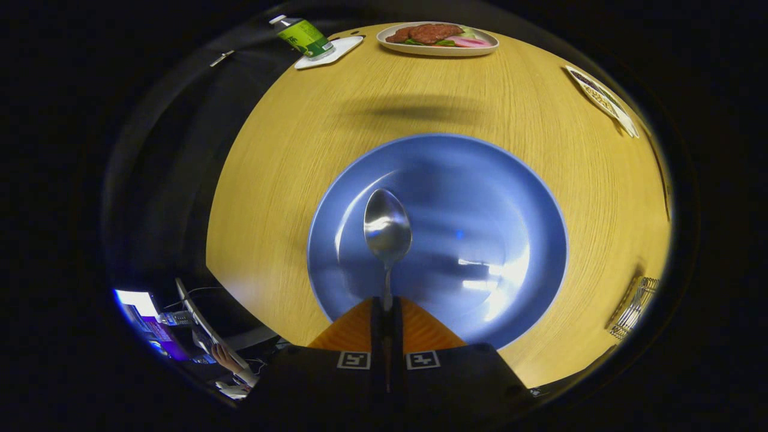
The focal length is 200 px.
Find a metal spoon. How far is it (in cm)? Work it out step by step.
Position in the image: (387, 233)
Edge pixels: (373, 252), (410, 243)
Apparent size = √((410 − 373)² + (252 − 243)²) = 38 px
Physical size ≈ 3.1 cm
Depth = focal length × physical size / apparent size = 200 × 3.1 / 38 = 16.3 cm
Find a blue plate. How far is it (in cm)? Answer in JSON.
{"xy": [478, 272], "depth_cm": 14.0}
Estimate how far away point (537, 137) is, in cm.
13.5
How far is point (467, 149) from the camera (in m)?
0.134
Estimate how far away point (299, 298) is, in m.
0.196
